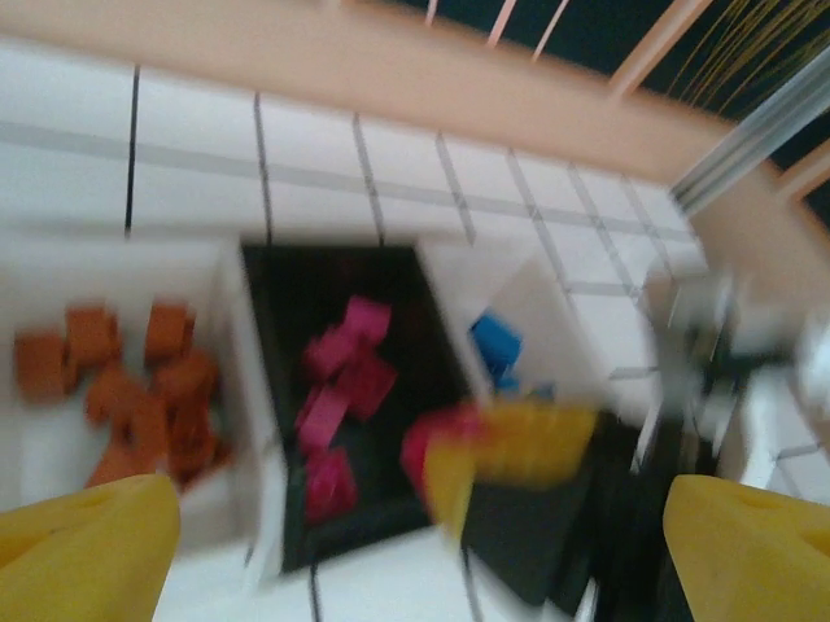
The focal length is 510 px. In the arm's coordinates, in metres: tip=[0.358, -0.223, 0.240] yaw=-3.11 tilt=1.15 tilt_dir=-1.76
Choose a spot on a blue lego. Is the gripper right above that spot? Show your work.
Blue lego: pixel (496, 344)
Where the gripper would land: (220, 620)
Offset right in the image ≈ 0.160 m
Offset up in the image ≈ 0.192 m
Image right, in the arm's axes = (cos(yaw), sin(yaw)) = (cos(-3.11), sin(-3.11)) = (-1.000, -0.032)
Image up, in the arm's axes = (-sin(yaw), cos(yaw)) = (0.032, -1.000)
Move = offset right × image right + offset up × image up = 0.160 × (-1.000, -0.032) + 0.192 × (0.032, -1.000) = (-0.154, -0.197) m
Target = tip + move = (0.358, -0.223) + (-0.154, -0.197) = (0.204, -0.420) m
Distance to move = √((-0.154)² + (-0.197)²) = 0.250 m
Lined up (within 0.02 m)? 0.250 ≥ 0.02, so no
